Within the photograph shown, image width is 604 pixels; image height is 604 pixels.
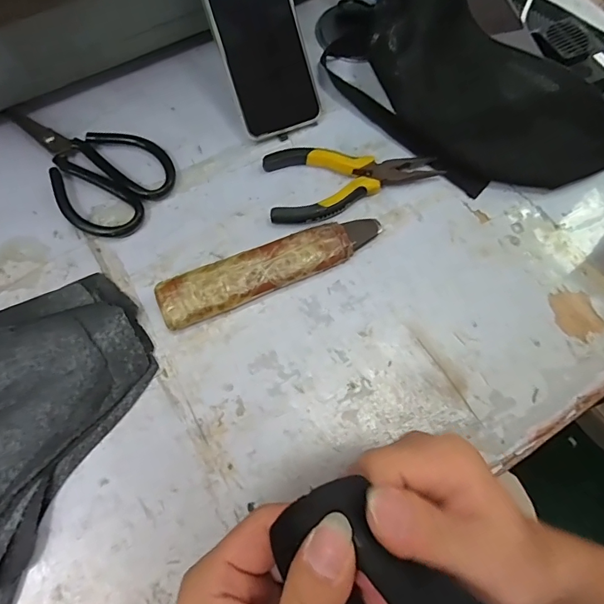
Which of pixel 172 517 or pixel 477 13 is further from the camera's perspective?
pixel 477 13

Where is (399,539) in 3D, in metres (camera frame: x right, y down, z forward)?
(0.040, 0.099, 0.197)

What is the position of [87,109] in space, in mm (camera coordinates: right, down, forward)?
(-202, -181, 396)

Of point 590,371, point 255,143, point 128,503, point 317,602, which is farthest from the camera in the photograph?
point 255,143

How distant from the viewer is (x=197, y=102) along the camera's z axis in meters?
0.41

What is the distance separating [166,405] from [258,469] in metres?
0.08

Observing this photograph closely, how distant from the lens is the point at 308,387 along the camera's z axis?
0.34m

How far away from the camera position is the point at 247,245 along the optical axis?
0.37 meters

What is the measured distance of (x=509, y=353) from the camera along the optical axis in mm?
362

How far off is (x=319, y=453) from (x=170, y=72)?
0.38m

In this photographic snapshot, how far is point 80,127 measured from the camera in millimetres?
386

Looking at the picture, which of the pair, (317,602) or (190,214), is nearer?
(317,602)

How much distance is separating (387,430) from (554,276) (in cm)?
19.5

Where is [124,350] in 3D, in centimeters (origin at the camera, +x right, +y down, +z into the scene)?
(-13.2, 3.6, 32.5)

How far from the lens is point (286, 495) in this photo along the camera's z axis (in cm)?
31.6

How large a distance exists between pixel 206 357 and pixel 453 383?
18.9 centimetres

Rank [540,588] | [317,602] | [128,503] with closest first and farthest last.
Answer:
[317,602] < [540,588] < [128,503]

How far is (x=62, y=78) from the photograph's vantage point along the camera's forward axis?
375 millimetres

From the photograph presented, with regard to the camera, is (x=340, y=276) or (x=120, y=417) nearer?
(x=120, y=417)

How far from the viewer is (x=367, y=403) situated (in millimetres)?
341

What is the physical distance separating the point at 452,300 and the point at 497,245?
0.07 m

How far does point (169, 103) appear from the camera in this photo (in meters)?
0.41

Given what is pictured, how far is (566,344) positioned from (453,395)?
0.10 m
